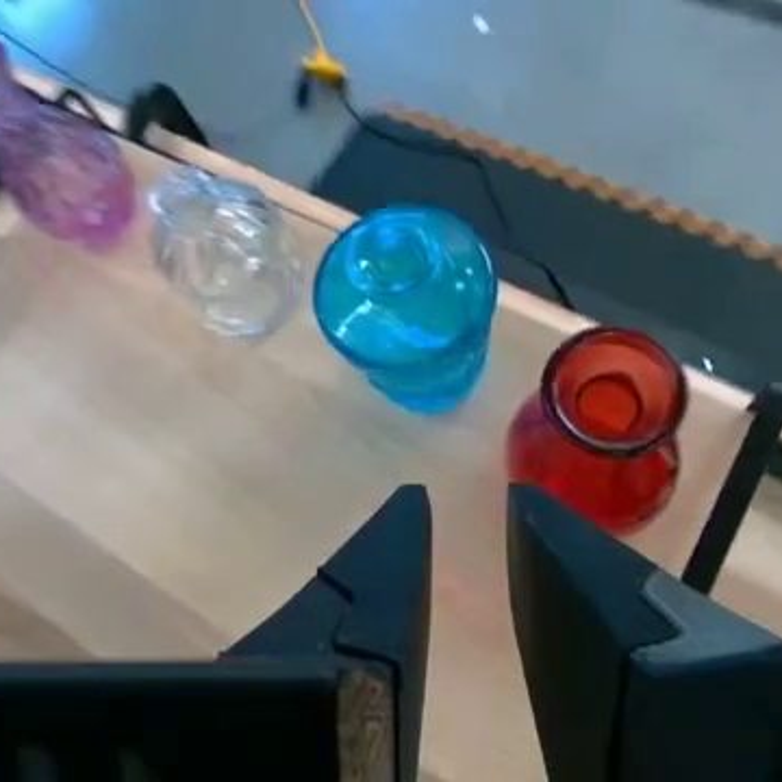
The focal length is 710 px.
Query: If this photo were flipped vertically, top to bottom, would the red vase @ (591, 435) be on the left or right side of the pink vase @ (66, 172)?
Result: Right
Query: After releasing the red vase @ (591, 435), which way in the camera image should the wrist move to get to the pink vase @ (66, 172), left or right?
Result: Left
